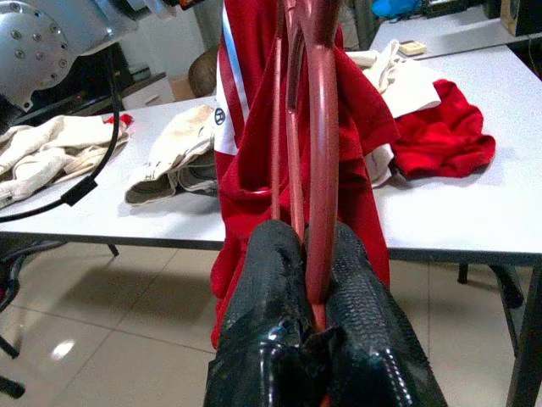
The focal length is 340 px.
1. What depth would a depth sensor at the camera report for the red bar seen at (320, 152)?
58mm.
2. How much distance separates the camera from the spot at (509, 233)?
309mm.
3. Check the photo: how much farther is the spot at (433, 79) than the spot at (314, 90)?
384mm.
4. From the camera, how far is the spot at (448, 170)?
395mm.
